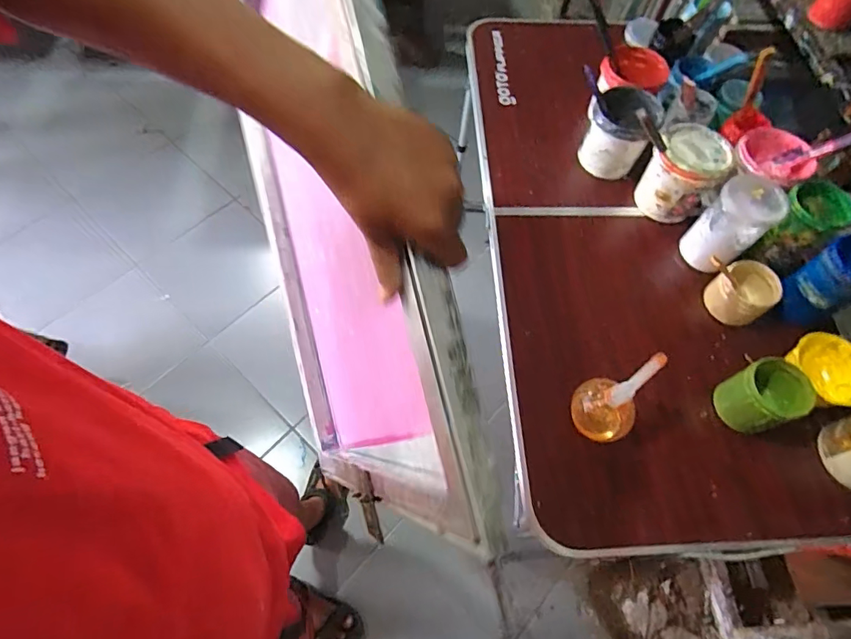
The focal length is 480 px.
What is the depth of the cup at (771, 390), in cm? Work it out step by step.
Edges: (714, 411), (808, 379)
Actual size ~ 14.7 cm
Apparent size = sqrt((808 - 714)**2 + (411 - 379)**2) = 99 px
Distance = focal length * actual size / apparent size = 480 * 14.7 / 99 = 71.3 cm
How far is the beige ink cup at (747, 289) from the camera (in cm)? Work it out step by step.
Edges: (702, 293), (782, 293)
Actual size ~ 13.6 cm
Apparent size = 782 - 702 = 80 px
Distance = focal length * actual size / apparent size = 480 * 13.6 / 80 = 81.6 cm
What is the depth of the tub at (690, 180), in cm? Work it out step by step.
Edges: (716, 132), (644, 215)
Actual size ~ 20.3 cm
Apparent size = sqrt((716 - 644)**2 + (215 - 132)**2) = 110 px
Distance = focal length * actual size / apparent size = 480 * 20.3 / 110 = 88.6 cm
